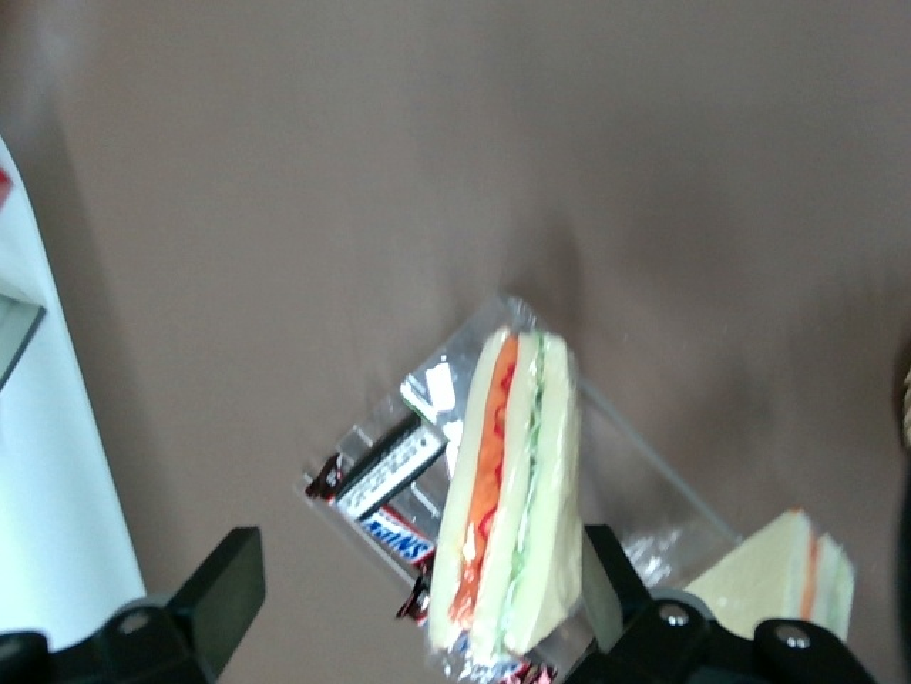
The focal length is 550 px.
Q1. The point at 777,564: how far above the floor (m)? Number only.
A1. 0.176

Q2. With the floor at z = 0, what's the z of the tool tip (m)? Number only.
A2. 0.307

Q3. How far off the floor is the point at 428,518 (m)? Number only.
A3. 0.035

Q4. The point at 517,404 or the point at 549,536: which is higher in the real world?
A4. point at 549,536

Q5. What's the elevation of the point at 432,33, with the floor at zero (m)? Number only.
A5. 0.000

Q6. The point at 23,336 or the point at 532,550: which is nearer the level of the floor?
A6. point at 23,336

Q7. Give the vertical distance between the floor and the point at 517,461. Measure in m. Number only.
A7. 0.210

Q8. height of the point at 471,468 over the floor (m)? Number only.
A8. 0.205

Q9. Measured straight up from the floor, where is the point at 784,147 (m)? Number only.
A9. 0.000

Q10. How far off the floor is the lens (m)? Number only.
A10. 0.451

